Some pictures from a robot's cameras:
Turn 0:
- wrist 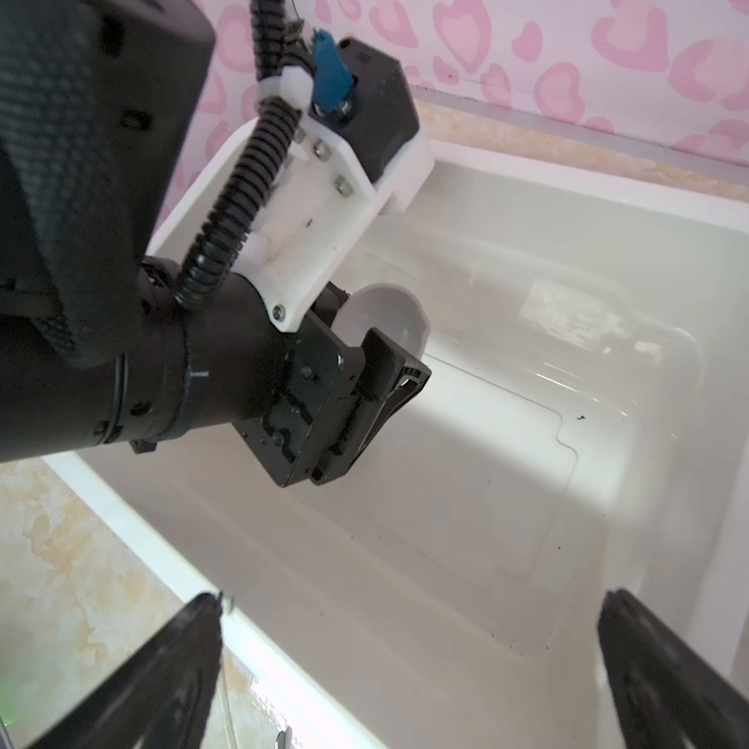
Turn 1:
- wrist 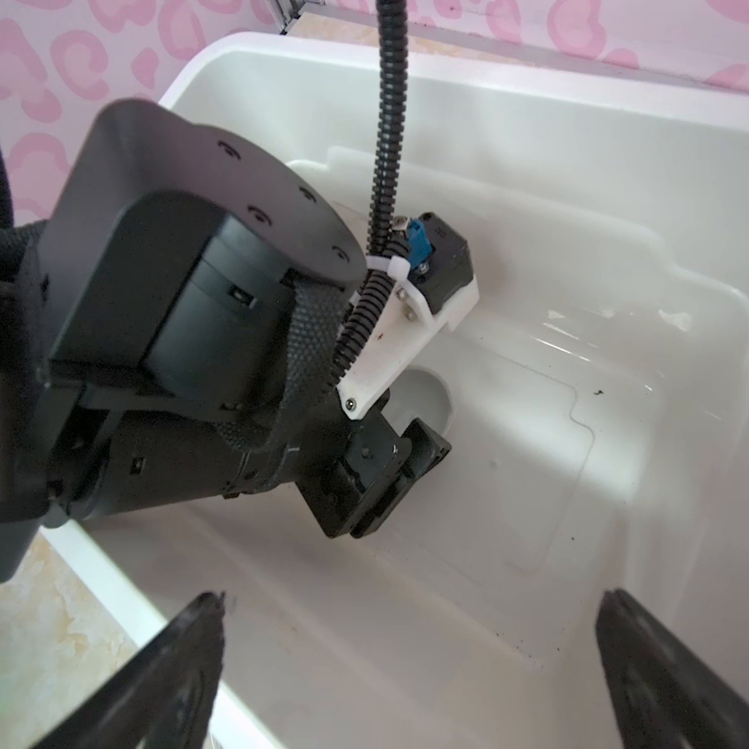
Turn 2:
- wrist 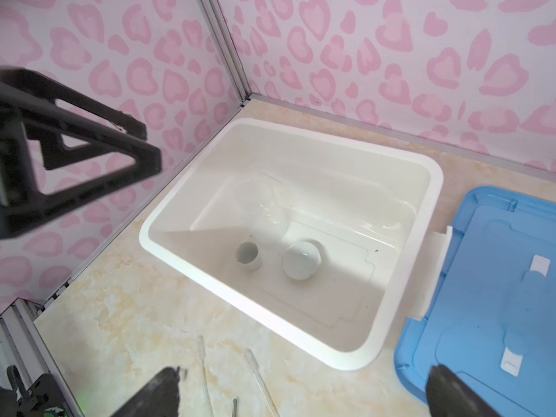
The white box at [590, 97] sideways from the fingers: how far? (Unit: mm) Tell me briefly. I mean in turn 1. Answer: Probably 69 mm to the right.
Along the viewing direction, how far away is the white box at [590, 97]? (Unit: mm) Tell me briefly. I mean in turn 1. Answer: Estimated at 153 mm.
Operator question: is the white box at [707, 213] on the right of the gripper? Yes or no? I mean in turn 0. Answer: Yes
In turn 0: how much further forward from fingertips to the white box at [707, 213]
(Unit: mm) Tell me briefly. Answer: 118 mm along the approach axis.
